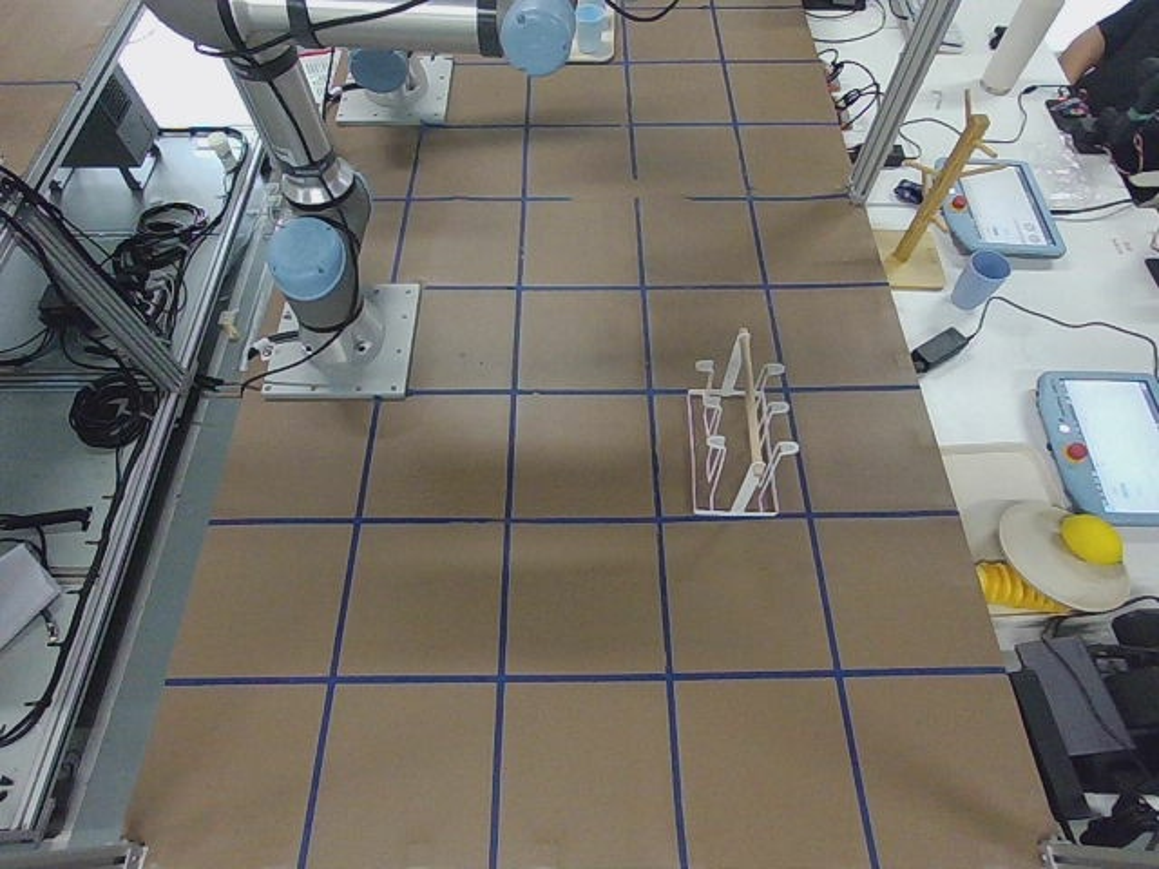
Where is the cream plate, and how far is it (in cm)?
(1033, 540), 108.8 cm
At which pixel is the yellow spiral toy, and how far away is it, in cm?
(1000, 585), 104.2 cm
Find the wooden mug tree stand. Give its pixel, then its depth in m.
(911, 256), 1.406 m
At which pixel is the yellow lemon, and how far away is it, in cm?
(1091, 536), 104.2 cm
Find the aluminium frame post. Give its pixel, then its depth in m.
(929, 37), 1.100 m
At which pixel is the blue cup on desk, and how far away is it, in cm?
(986, 270), 131.0 cm
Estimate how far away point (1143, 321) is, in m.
1.35
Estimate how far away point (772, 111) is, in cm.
156.4
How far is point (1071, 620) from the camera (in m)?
1.05
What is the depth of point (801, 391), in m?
1.18
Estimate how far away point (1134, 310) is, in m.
1.36
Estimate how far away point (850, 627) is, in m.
0.98
